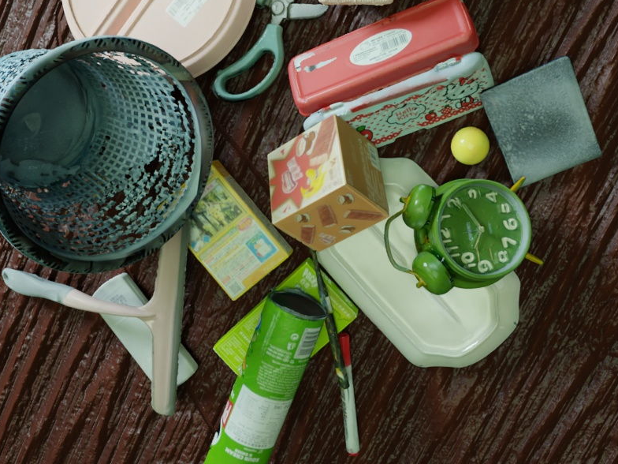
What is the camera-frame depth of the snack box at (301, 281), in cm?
83.3
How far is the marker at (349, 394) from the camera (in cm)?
83.8
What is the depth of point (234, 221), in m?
0.809
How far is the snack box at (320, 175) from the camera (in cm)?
74.7
